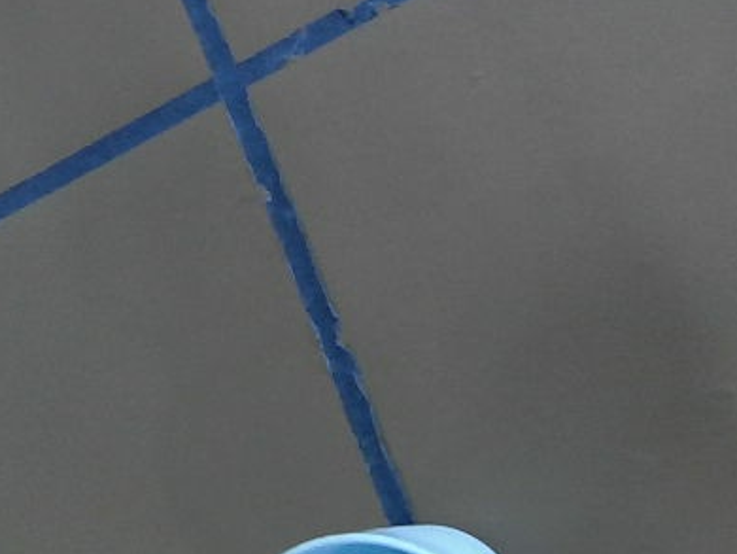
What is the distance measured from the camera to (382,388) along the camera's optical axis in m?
0.288

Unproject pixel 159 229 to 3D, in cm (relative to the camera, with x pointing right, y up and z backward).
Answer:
(-7.6, 1.7, -31.7)

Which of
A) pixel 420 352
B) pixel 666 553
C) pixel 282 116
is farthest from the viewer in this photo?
pixel 282 116

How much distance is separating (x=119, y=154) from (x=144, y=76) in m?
0.030

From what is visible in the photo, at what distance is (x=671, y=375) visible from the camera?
266 mm

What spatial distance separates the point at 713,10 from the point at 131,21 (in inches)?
8.08

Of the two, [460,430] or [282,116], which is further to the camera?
[282,116]

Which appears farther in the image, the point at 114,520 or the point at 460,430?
the point at 114,520

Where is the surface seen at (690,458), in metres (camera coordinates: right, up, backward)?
(0.096, -0.054, -0.262)

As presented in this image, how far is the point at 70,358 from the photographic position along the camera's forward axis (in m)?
0.320

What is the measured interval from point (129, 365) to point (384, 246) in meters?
0.103

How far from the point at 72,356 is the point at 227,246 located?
0.237 ft

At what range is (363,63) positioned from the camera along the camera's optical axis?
0.993 ft

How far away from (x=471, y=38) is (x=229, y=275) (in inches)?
4.56

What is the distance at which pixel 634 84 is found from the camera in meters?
0.277

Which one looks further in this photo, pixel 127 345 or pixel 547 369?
pixel 127 345

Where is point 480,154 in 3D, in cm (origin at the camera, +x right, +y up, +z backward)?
(3.7, 4.0, -28.8)

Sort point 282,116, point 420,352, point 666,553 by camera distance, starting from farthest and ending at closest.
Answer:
point 282,116, point 420,352, point 666,553

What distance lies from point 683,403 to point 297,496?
12.7 cm

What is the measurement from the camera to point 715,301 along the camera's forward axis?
264mm

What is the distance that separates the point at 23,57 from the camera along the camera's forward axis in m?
0.340

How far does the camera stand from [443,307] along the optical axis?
11.26 inches

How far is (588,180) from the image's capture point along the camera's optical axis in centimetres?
27.8
